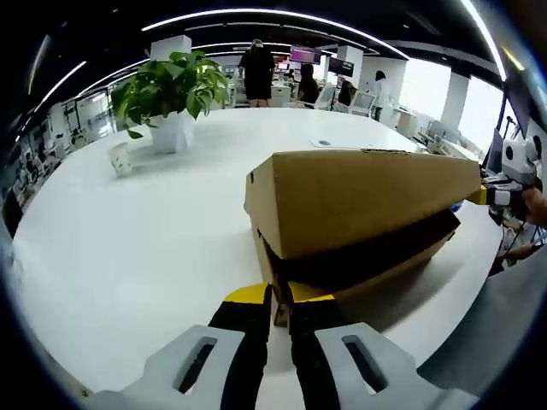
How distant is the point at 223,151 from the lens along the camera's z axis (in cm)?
47.0

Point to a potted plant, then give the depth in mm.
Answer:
[171,94], 323 mm

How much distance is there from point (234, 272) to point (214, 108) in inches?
121.56

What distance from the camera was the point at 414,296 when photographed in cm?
18.0

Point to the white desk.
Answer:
(128,256)

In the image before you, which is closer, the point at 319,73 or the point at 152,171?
the point at 152,171

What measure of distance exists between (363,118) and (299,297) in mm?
1264

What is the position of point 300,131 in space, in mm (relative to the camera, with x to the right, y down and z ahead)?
(76, -261, 627)

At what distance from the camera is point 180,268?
20.4 cm

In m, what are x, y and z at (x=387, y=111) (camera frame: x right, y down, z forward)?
(2.383, -2.023, 3.099)

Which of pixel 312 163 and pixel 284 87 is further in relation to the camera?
pixel 284 87

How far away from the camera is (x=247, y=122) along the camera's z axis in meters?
0.69

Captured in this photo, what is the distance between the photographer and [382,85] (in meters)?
2.48

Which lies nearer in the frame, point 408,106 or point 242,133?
point 242,133

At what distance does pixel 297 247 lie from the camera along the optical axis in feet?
0.28

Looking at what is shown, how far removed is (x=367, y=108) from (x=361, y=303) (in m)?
3.36

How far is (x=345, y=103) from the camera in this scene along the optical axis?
271.2cm

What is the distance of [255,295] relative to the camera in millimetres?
95

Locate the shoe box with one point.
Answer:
[359,248]

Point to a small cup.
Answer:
[121,158]

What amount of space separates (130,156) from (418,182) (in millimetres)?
739
